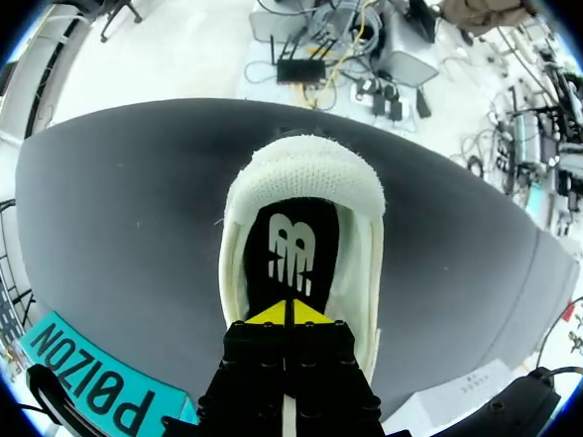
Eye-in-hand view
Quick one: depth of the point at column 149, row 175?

15.8 centimetres

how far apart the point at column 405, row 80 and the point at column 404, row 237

91.4 centimetres

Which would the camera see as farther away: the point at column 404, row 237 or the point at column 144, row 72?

the point at column 144, row 72

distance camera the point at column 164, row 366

20.4 centimetres

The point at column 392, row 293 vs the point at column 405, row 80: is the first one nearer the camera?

yep

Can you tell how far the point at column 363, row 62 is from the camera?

68.9 centimetres

